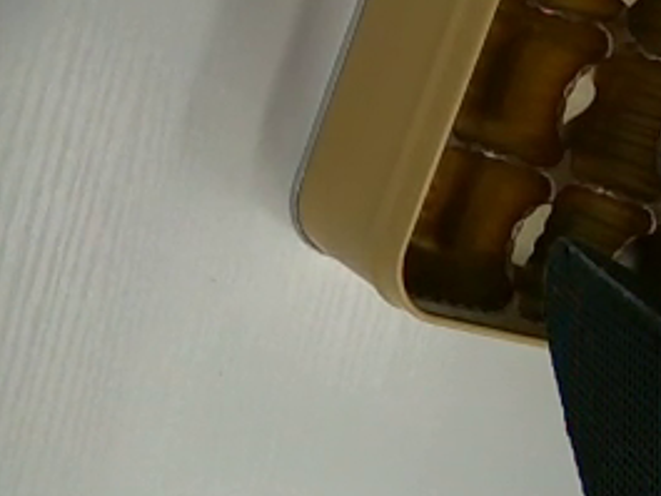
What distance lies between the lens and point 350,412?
1.122 ft

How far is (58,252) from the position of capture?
0.27 meters

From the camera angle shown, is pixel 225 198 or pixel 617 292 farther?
pixel 225 198

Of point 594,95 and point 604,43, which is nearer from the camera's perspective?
point 604,43

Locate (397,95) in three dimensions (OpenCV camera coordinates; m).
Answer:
(0.018, -0.042, 0.266)

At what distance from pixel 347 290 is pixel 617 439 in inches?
8.02

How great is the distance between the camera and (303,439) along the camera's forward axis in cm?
33.6

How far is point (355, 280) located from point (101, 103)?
107 mm

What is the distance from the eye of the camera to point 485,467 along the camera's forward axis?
385 millimetres

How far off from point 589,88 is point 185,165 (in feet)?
0.43

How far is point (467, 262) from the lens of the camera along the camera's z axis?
0.989ft

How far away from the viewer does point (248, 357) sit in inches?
12.33

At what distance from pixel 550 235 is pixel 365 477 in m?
0.11

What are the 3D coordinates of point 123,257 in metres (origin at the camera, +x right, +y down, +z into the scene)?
(-0.060, 0.003, 0.280)

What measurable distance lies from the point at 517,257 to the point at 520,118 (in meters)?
0.04

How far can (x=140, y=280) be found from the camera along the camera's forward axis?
285mm

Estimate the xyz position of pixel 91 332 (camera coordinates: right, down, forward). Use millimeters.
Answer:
(-69, 24, 282)

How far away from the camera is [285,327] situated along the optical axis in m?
0.32

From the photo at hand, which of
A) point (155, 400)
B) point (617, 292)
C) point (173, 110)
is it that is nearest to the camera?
point (617, 292)

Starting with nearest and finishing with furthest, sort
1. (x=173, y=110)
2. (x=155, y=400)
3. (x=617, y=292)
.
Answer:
(x=617, y=292), (x=173, y=110), (x=155, y=400)

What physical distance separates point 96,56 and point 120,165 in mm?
32

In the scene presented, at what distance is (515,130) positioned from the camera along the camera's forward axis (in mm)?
297
